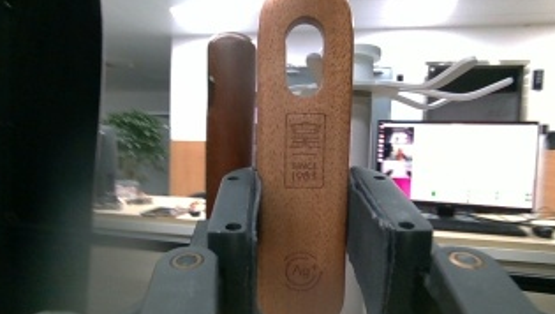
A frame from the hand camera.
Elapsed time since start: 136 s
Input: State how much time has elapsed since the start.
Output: 136 seconds have elapsed since the start.
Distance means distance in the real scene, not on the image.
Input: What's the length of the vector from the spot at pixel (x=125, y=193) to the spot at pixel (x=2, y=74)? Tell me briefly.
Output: Just about 0.9 m.
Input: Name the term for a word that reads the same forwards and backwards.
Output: A palindrome
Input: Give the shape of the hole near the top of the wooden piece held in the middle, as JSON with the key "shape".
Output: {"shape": "elongated oval"}
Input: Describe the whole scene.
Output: Two dark gripper fingers hold a flat brown wooden piece with a hole near its top and engraved markings on its face. Behind it is an indoor space that looks like an office, with a lit monitor on a desk to the right and a green plant to the left. Bright ceiling lights shine overhead.
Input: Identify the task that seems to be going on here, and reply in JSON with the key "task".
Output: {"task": "gripping a flat wooden handle"}
